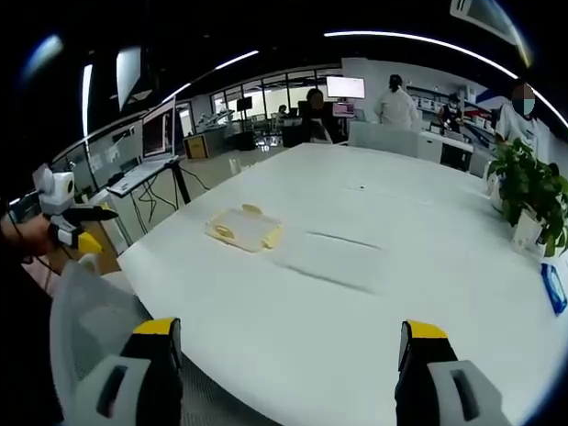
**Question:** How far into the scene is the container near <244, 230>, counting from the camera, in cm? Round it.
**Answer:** 42

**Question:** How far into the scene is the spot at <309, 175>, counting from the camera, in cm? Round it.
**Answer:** 68

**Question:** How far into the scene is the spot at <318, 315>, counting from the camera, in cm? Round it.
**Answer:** 24

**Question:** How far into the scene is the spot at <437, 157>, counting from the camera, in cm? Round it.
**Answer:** 196

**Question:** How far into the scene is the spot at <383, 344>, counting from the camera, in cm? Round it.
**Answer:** 18

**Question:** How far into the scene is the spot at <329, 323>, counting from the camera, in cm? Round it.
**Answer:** 22

